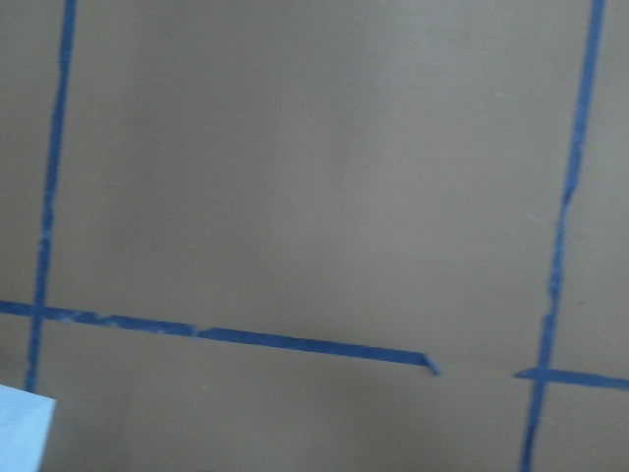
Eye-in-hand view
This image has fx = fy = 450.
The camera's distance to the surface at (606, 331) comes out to 14.0 inches.
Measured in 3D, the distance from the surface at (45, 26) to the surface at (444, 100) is 12.9 inches.
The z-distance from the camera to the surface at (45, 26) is 14.5 inches.
